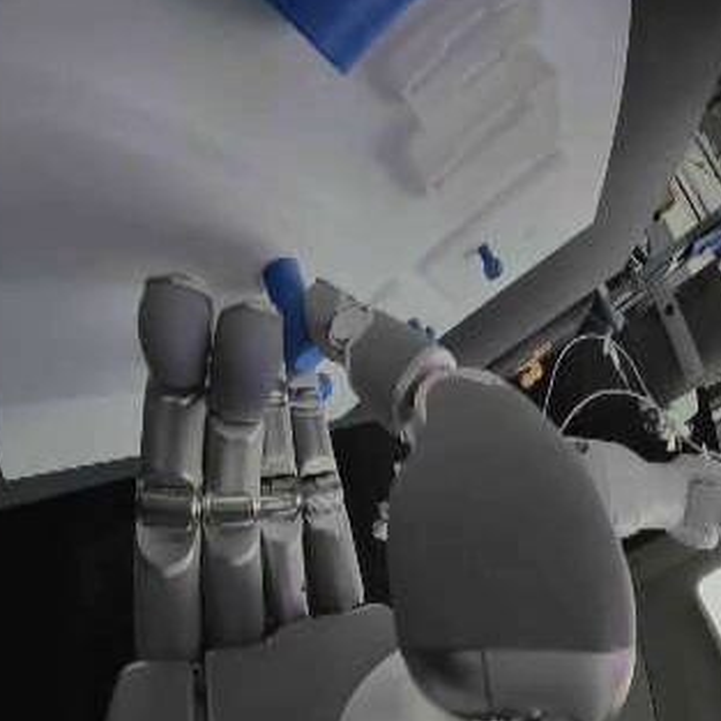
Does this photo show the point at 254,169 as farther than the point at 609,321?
No

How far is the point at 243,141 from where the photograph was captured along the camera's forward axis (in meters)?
0.09

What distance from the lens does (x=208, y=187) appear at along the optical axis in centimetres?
9.8

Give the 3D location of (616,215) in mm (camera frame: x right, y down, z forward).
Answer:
(292, -148, 282)

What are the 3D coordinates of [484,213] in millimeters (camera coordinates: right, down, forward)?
(76, -76, 181)

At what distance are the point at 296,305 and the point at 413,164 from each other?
74 millimetres

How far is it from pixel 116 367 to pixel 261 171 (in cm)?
10.5

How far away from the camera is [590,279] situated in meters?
0.49

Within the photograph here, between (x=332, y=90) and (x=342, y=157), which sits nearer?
(x=332, y=90)

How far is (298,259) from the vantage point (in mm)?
150

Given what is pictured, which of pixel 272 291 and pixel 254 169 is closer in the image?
pixel 254 169

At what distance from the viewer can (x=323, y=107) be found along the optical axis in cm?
9.6

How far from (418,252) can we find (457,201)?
0.04m

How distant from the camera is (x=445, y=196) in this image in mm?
158

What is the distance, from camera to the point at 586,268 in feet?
1.33

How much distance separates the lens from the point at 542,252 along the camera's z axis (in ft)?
0.90

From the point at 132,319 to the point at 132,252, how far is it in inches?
1.30
